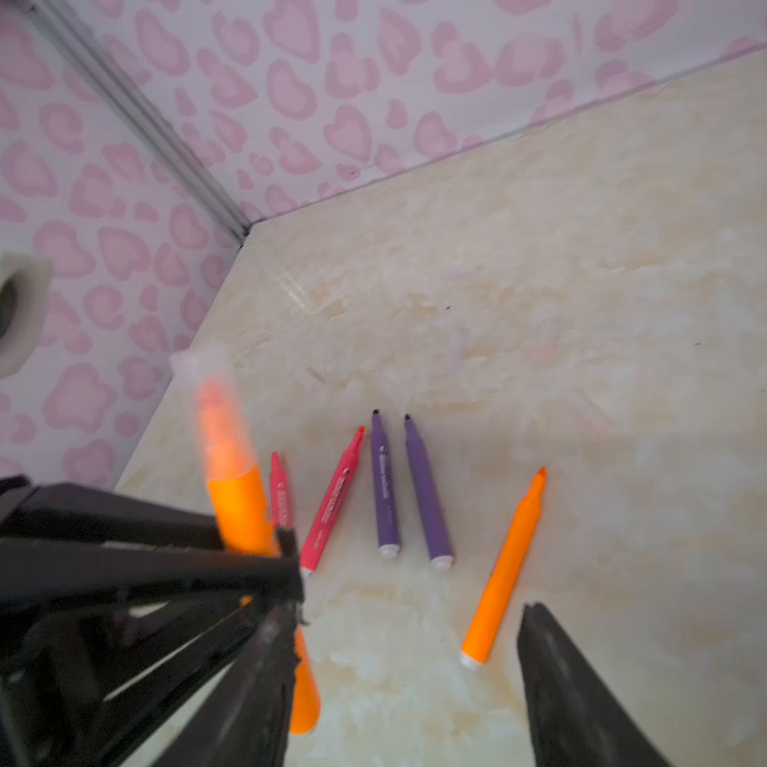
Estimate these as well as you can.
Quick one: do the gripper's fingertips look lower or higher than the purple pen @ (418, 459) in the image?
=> lower
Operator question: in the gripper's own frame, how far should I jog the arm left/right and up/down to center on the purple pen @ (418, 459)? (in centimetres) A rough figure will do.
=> 1 centimeter to the right, 11 centimeters down
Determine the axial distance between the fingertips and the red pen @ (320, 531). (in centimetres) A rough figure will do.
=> 20 centimeters
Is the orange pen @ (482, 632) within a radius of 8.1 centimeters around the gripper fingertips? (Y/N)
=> N
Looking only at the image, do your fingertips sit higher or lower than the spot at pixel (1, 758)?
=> higher
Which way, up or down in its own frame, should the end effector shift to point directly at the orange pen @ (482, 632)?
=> down
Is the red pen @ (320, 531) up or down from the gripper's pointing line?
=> down
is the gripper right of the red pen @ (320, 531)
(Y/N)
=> Y
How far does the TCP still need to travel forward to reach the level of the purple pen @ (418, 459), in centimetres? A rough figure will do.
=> 22 centimeters
